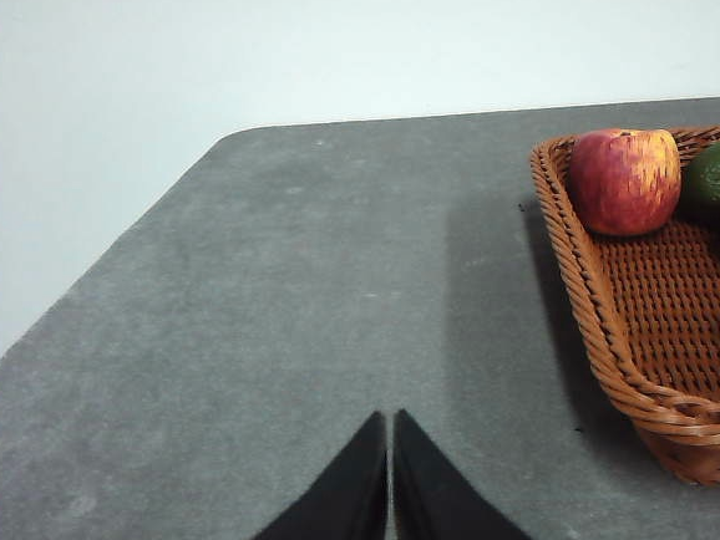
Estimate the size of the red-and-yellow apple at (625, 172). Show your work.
Real span ≈ 6.6 cm
Endpoints: (625, 130), (625, 234)
Apparent span = 234 - 130 = 104 px
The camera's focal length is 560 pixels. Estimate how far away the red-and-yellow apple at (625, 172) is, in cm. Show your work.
Distance from the camera = focal length × real span / apparent span = 560 × 6.6 / 104 = 35.5 cm
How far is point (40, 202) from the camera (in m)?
0.795
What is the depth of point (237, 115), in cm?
72.1
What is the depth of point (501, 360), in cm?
31.3
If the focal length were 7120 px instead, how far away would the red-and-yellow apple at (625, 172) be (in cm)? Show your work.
Distance from the camera = focal length × real span / apparent span = 7120 × 6.6 / 104 = 451.8 cm
